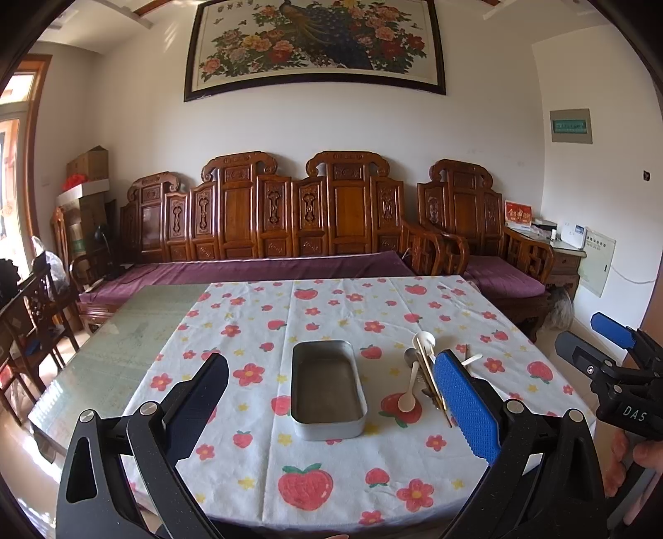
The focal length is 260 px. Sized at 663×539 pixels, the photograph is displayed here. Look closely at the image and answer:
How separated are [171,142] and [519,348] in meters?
2.168

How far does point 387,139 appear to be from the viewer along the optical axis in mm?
1432

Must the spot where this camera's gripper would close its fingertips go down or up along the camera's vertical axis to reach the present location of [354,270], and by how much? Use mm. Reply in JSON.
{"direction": "up", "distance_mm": 94}

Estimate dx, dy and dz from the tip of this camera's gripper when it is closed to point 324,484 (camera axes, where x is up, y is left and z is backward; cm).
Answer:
(-26.0, 0.9, -15.4)

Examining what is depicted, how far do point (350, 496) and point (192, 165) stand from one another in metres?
1.877

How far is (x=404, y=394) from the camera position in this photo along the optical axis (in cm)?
44.3

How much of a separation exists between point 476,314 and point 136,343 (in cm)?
102.7

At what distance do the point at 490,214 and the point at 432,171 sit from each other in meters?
0.537

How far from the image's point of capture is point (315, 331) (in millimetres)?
654

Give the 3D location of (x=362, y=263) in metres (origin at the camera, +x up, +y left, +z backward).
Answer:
(0.100, -0.170, -1.385)

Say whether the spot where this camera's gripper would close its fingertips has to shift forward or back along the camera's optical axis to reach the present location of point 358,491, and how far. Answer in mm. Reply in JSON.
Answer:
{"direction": "forward", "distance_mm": 142}

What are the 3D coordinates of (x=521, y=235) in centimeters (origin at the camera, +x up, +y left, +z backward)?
(31.9, -129.4, -136.4)

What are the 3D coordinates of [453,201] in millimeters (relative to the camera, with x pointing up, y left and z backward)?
(544, -827, -1516)

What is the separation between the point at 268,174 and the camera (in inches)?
57.30

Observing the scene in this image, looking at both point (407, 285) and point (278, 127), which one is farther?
point (278, 127)

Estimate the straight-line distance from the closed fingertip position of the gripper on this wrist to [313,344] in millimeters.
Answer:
412

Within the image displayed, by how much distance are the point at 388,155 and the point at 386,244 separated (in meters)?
0.586

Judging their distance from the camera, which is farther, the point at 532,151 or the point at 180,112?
the point at 532,151

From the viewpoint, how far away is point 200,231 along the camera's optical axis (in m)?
1.506

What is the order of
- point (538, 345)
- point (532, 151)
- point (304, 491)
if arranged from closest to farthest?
point (304, 491) → point (538, 345) → point (532, 151)

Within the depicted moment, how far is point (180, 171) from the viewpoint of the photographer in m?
1.435

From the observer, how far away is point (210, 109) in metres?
1.282

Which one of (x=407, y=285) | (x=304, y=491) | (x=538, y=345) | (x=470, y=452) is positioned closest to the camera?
(x=304, y=491)

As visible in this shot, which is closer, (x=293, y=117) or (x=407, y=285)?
(x=407, y=285)

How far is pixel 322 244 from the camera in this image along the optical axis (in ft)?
5.091

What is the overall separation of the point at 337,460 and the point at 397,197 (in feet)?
4.891

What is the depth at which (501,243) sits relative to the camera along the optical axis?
5.038 feet
